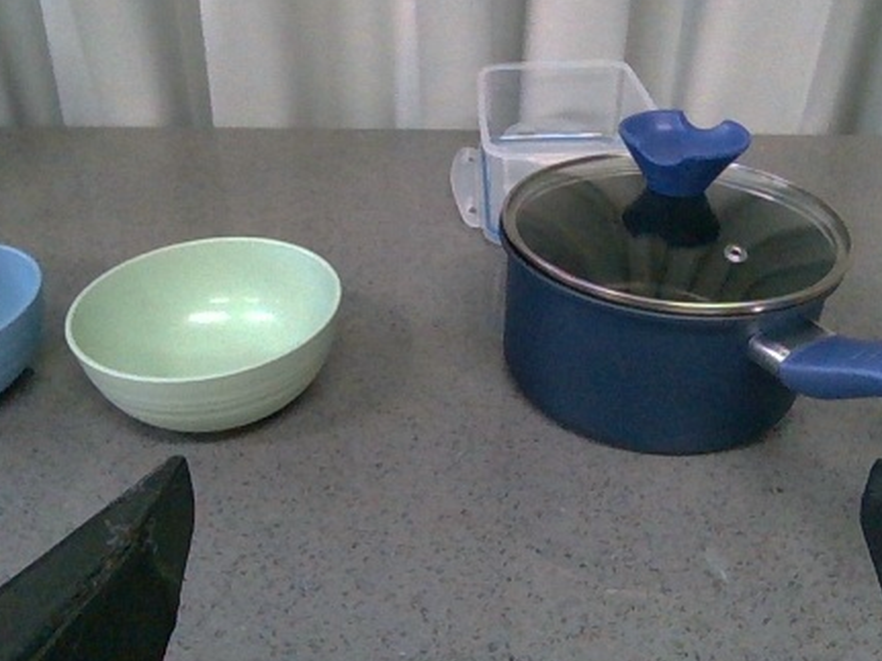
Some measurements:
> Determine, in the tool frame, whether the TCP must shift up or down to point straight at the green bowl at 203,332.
down
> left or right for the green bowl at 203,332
left
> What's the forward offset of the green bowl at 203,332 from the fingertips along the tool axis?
0.313 meters
